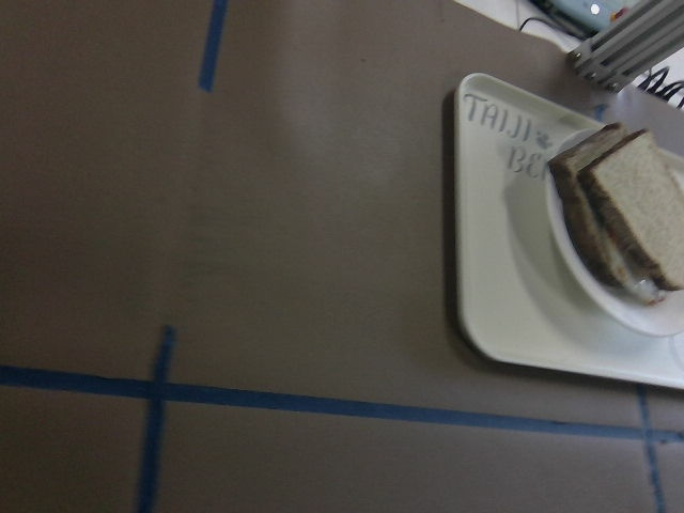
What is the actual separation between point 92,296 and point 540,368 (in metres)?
0.328

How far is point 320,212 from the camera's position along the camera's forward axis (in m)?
0.356

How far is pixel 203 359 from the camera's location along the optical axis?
296mm

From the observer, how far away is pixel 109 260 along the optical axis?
0.955ft

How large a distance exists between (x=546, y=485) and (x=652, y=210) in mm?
251

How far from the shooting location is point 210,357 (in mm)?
298

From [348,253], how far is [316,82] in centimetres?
13.9

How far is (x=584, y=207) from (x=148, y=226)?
344 millimetres

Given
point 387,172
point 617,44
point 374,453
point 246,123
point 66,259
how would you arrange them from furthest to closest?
point 617,44 → point 387,172 → point 246,123 → point 374,453 → point 66,259

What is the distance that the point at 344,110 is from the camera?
1.279 feet

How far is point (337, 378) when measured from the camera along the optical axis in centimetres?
32.7

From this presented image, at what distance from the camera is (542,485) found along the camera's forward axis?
1.206 feet

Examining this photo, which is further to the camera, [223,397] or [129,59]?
[129,59]

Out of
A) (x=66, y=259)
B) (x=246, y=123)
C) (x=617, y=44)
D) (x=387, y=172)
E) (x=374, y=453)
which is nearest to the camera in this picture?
(x=66, y=259)

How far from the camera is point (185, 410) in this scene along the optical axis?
0.934 feet

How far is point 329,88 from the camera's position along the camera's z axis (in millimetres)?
390

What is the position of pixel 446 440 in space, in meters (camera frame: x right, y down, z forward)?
(0.072, 0.126, 0.346)

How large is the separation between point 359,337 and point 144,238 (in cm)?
15.3

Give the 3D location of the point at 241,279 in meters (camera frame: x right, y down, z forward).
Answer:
(-0.065, 0.013, 0.319)

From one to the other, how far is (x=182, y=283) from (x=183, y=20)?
0.631ft

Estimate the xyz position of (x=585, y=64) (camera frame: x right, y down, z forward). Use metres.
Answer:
(0.260, -0.209, 0.531)

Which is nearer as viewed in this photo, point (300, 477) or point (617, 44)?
point (300, 477)

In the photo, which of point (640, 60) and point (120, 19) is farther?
point (640, 60)
